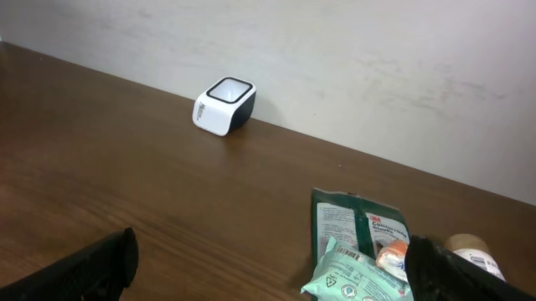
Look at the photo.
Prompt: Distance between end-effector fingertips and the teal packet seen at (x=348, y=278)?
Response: 19.3 centimetres

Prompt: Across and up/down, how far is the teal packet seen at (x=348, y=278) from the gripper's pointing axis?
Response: 7.6 centimetres to the right and 14.2 centimetres down

